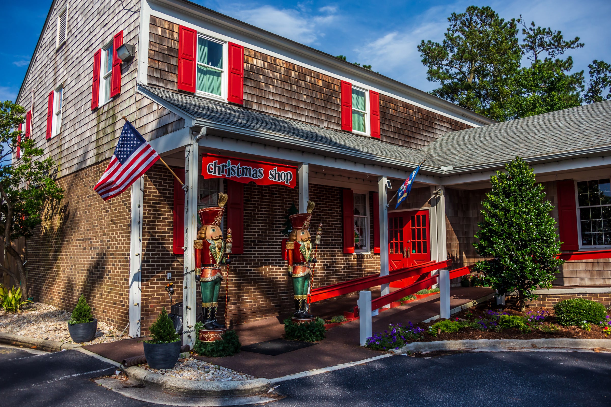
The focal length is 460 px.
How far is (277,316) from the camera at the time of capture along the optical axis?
35.0ft

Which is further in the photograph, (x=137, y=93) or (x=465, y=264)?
(x=465, y=264)

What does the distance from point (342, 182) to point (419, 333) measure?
5.60 metres

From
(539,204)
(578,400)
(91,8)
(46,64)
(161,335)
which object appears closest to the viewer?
(578,400)

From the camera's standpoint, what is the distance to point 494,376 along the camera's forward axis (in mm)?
5746

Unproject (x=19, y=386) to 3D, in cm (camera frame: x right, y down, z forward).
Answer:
(-360, 230, 579)

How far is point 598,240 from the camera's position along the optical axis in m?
10.6

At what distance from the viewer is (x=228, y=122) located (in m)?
7.89

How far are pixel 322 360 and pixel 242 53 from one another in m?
7.30

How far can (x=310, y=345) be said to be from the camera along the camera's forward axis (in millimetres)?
7664

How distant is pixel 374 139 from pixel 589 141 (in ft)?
17.9

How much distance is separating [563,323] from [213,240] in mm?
6248

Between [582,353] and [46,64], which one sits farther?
[46,64]

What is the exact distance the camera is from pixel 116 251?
9398mm

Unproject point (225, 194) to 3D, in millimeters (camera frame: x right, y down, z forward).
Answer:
(-1283, -145, 7391)

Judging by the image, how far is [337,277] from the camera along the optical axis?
41.1 ft

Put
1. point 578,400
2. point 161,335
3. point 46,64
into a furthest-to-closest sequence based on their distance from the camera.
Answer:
1. point 46,64
2. point 161,335
3. point 578,400

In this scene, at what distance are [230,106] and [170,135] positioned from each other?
2482mm

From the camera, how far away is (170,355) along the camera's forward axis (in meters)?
6.10

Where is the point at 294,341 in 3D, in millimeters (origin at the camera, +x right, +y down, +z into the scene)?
(-193, 2403, 8016)

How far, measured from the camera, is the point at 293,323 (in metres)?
8.15

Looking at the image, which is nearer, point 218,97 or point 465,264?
point 218,97

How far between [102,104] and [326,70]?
586 centimetres
